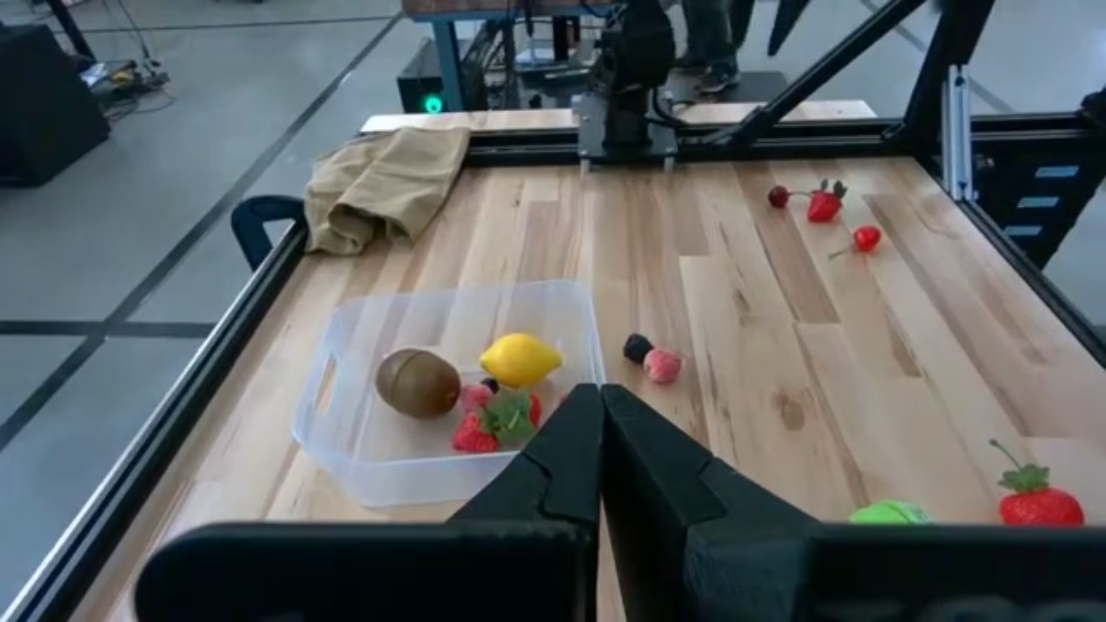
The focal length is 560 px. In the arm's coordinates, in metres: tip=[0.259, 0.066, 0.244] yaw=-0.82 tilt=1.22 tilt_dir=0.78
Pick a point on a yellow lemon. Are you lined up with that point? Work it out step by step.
Yellow lemon: at (524, 360)
Spot straight below the gripper: below the picture
Error right in the picture ≈ -0.052 m
Error up in the picture ≈ 0.233 m
Picture right, in the arm's axes = (cos(yaw), sin(yaw)) = (cos(-0.82), sin(-0.82)) = (0.682, -0.731)
Picture up, in the arm's axes = (-sin(yaw), cos(yaw)) = (0.731, 0.682)
Move = error right · picture right + error up · picture up = -0.052 · (0.682, -0.731) + 0.233 · (0.731, 0.682) = (0.135, 0.197) m
New position = tip + move = (0.259, 0.066) + (0.135, 0.197) = (0.394, 0.263) m
Length of the move = √(0.135² + 0.197²) = 0.239 m
Lined up (within 0.02 m)? 0.239 ≥ 0.02, so no
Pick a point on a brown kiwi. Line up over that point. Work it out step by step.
Brown kiwi: at (419, 380)
Spot straight below the gripper: below the picture
Error right in the picture ≈ -0.131 m
Error up in the picture ≈ 0.217 m
Picture right, in the arm's axes = (cos(yaw), sin(yaw)) = (cos(-0.82), sin(-0.82)) = (0.682, -0.731)
Picture up, in the arm's axes = (-sin(yaw), cos(yaw)) = (0.731, 0.682)
Move = error right · picture right + error up · picture up = -0.131 · (0.682, -0.731) + 0.217 · (0.731, 0.682) = (0.069, 0.244) m
New position = tip + move = (0.259, 0.066) + (0.069, 0.244) = (0.328, 0.310) m
Length of the move = √(0.069² + 0.244²) = 0.254 m
Lined up before moving (within 0.02 m)? 0.254 ≥ 0.02, so no
